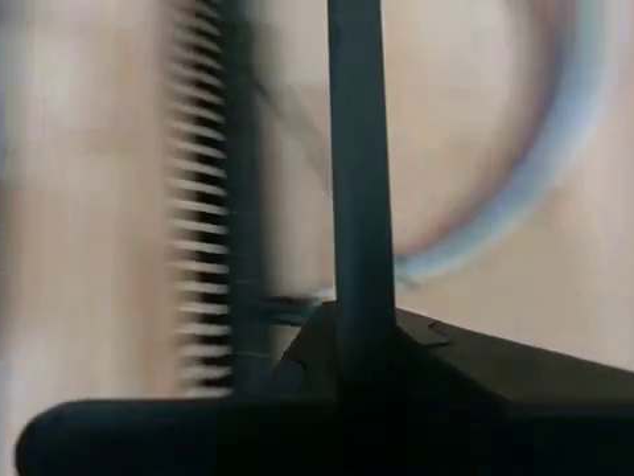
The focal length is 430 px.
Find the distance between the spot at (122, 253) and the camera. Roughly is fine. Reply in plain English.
Along the camera's viewing axis, the spot at (122, 253) is 35 cm out.
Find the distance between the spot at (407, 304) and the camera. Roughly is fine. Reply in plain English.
Along the camera's viewing axis, the spot at (407, 304) is 26 cm out.
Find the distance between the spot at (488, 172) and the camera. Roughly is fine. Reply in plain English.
Along the camera's viewing axis, the spot at (488, 172) is 25 cm out.
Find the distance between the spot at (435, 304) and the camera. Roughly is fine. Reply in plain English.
Along the camera's viewing axis, the spot at (435, 304) is 25 cm out.
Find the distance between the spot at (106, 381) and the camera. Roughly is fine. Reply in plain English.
Along the camera's viewing axis, the spot at (106, 381) is 35 cm out.
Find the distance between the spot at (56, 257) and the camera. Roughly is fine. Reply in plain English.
Along the camera's viewing axis, the spot at (56, 257) is 39 cm out.
